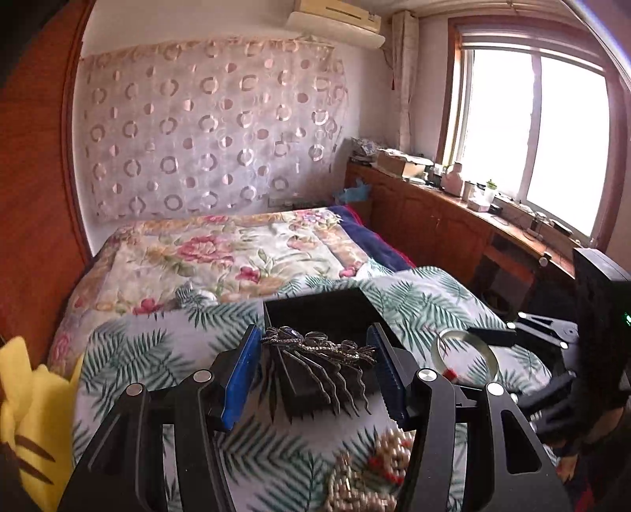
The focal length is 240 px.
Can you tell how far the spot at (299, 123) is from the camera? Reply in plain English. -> Looking through the camera, the spot at (299, 123) is about 5.8 ft away.
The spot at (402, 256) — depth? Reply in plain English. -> The distance from the camera to the spot at (402, 256) comes out to 3.6 ft.
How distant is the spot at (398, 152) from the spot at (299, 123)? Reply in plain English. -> The actual distance between the spot at (299, 123) and the spot at (398, 152) is close to 2.8 ft.
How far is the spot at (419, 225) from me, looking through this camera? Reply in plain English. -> From the look of it, the spot at (419, 225) is 5.1 ft from the camera.
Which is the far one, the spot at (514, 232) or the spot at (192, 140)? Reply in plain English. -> Given the spot at (514, 232) and the spot at (192, 140), the farther one from the lens is the spot at (192, 140).
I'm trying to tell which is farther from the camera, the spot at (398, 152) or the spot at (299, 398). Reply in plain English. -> Ranking the spot at (398, 152) and the spot at (299, 398) by depth, the farther comes out as the spot at (398, 152).
